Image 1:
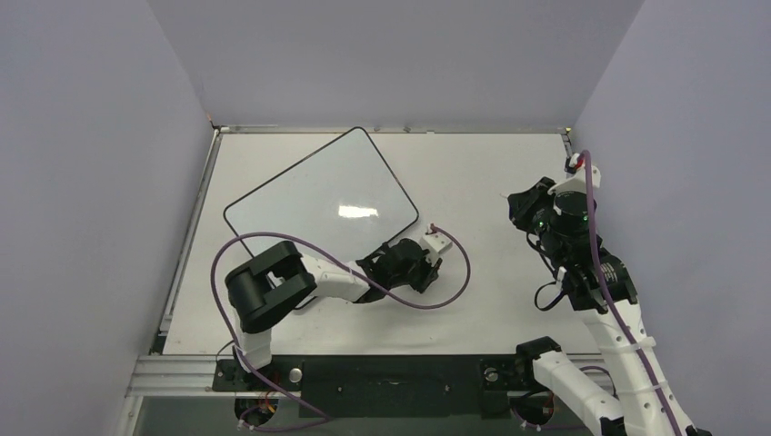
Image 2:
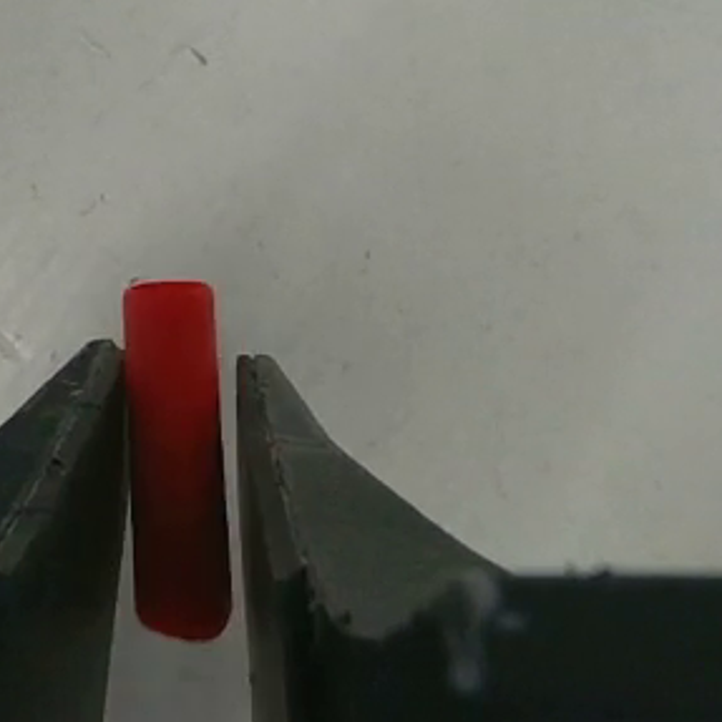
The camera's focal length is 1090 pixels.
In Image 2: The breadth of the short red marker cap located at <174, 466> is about 1.2 cm.
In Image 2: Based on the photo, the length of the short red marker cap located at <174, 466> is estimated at 4.6 cm.
